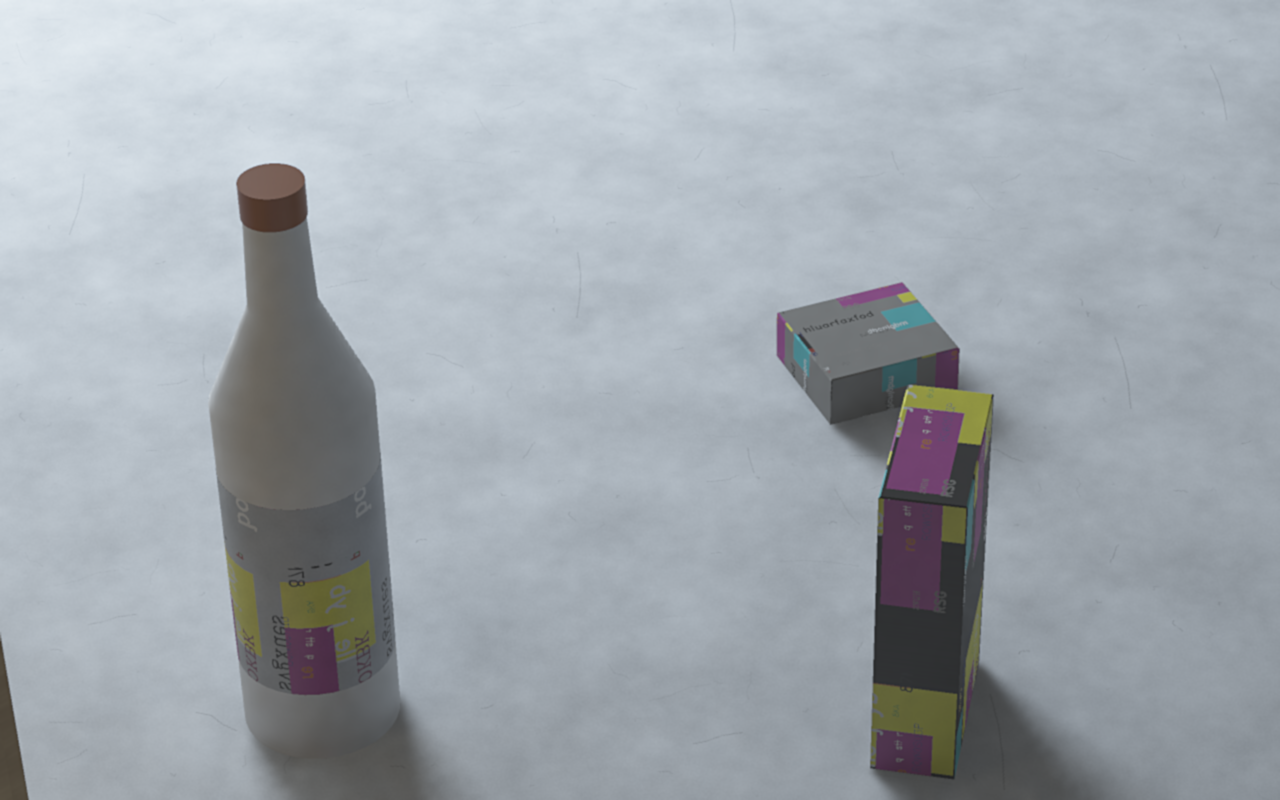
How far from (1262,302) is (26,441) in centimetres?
69.9

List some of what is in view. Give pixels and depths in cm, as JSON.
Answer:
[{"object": "box", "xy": [930, 580], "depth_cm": 147.9}]

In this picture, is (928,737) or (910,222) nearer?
(928,737)

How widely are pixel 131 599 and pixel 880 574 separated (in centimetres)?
41.2

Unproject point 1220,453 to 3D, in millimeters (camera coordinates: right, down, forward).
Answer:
(311, 29, 1751)

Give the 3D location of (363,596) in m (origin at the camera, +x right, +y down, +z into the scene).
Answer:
(-0.129, 0.091, 1.524)

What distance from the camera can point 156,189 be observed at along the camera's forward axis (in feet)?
6.525

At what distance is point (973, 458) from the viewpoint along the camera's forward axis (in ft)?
4.855

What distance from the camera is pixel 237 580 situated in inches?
59.92

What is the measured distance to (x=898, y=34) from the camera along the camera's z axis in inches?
83.75

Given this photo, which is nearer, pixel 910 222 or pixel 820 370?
pixel 820 370

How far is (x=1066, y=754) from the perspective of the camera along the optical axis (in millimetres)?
1559

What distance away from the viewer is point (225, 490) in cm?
149.3

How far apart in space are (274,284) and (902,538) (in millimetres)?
302

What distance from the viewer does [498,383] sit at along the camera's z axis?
71.51 inches

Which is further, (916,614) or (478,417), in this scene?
(478,417)

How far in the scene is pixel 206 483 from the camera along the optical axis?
1.746 m

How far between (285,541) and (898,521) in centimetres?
27.8
